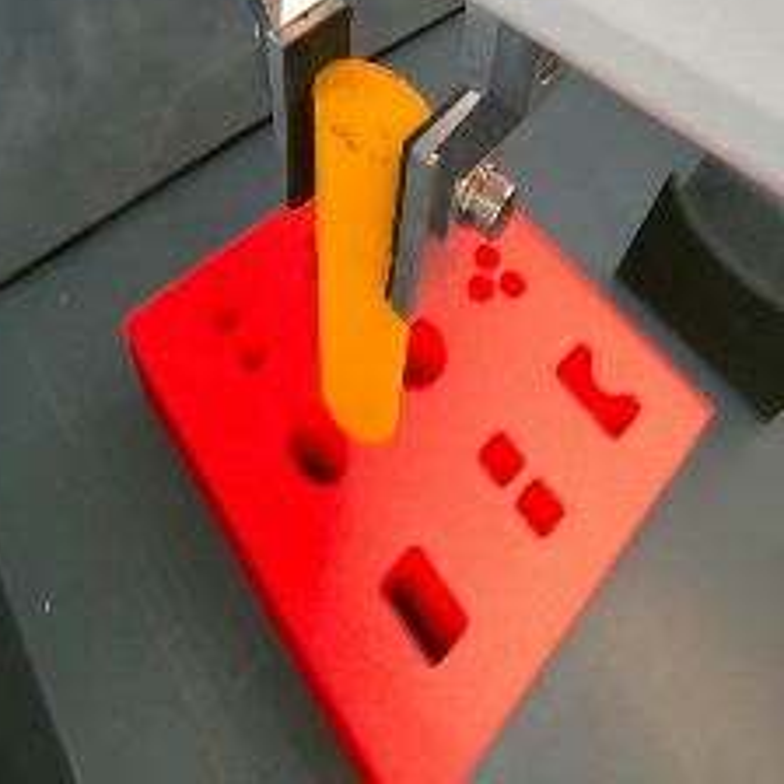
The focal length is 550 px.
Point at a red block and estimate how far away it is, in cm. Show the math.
Position in the image: (418, 484)
Edge pixels: (246, 568), (642, 337)
Size in the image = sqrt((642 - 246)^2 + (568 - 337)^2) = 458 px
Real size ≈ 24.0 cm
Depth = focal length * real size / size in the image = 550 * 24.0 / 458 = 28.8 cm
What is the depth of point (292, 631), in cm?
23.9
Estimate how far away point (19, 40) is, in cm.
35.0
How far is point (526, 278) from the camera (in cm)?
32.7
